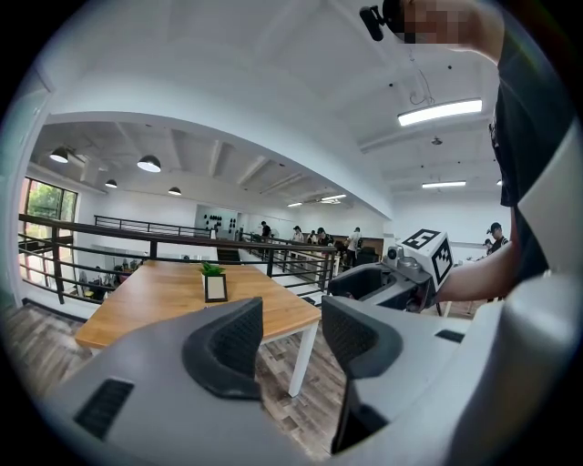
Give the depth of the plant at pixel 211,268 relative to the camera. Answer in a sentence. The camera sees the plant at pixel 211,268 at a depth of 67.0 centimeters.
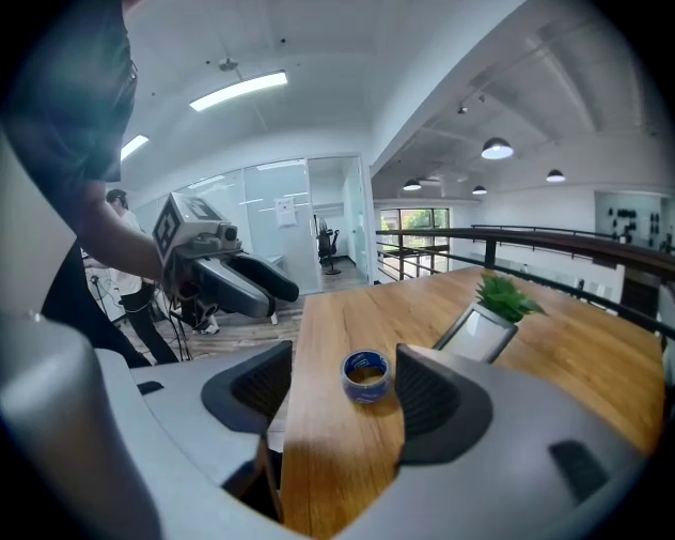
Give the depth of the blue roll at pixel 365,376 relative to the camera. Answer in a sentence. The camera sees the blue roll at pixel 365,376 at a depth of 27.9 centimeters.
